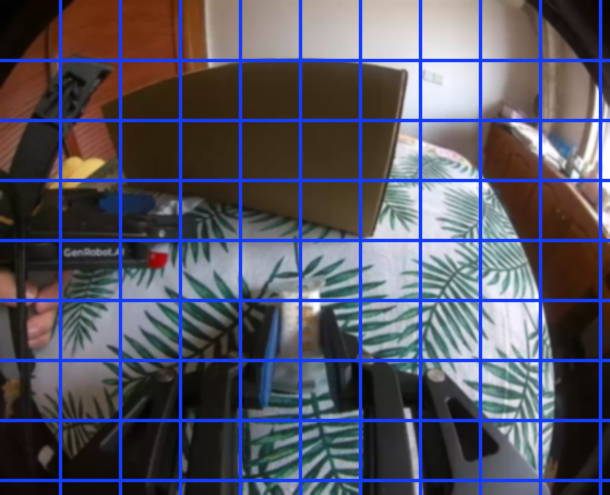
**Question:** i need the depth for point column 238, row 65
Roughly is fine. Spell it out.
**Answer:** ten centimetres

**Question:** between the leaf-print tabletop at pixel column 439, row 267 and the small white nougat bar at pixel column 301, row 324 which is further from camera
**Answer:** the leaf-print tabletop

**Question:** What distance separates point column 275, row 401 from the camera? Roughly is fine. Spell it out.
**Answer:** ten centimetres

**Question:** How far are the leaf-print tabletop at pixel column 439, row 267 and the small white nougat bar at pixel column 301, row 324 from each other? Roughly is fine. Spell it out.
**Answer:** twelve centimetres

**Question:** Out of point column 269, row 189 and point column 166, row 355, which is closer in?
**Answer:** point column 166, row 355

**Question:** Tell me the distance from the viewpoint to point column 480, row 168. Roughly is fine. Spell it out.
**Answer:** one hundred forty-six centimetres

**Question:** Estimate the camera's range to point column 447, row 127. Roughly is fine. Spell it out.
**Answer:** one hundred forty-four centimetres

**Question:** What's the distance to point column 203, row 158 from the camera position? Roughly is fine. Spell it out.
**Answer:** seventeen centimetres

